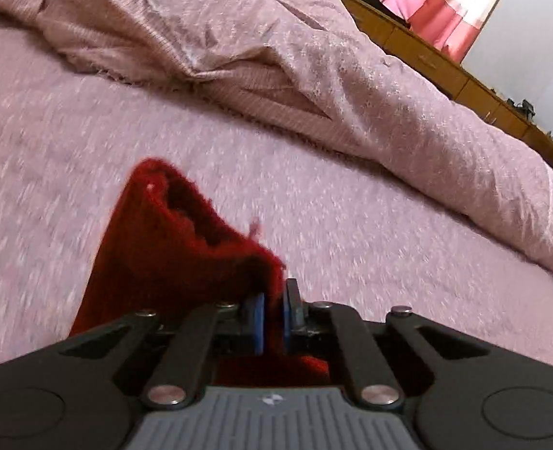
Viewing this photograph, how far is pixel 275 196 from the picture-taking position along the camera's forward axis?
1.422 ft

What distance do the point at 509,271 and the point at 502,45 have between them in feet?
8.103

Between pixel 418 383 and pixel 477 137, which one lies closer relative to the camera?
pixel 418 383

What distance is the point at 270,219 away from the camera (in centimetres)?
39.8

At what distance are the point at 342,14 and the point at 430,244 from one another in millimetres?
852

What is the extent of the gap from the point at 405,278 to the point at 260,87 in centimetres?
33.6

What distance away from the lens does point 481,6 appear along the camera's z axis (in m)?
1.972

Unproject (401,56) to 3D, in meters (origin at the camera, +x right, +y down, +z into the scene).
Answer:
(0.804, -1.063, 2.027)

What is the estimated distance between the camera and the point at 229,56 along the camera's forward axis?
470 millimetres

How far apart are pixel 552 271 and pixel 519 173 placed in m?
0.319

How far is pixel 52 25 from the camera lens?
0.414 meters

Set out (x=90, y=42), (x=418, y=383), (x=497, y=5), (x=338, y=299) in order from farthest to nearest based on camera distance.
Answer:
(x=497, y=5), (x=90, y=42), (x=338, y=299), (x=418, y=383)

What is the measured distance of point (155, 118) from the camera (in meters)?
0.439

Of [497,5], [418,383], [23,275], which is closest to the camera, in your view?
[418,383]

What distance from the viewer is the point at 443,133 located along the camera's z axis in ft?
1.853

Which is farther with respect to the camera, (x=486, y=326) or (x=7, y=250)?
(x=486, y=326)

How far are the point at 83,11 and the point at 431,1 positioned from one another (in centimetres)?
239.3

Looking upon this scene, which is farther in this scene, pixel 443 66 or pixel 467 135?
pixel 443 66

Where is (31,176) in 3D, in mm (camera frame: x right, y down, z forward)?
(-222, -40, 270)

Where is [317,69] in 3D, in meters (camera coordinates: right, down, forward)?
(0.062, -0.232, 0.503)

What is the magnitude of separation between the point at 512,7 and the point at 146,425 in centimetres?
311.0

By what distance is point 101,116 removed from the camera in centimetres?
38.7

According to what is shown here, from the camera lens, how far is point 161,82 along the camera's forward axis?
49.9 cm
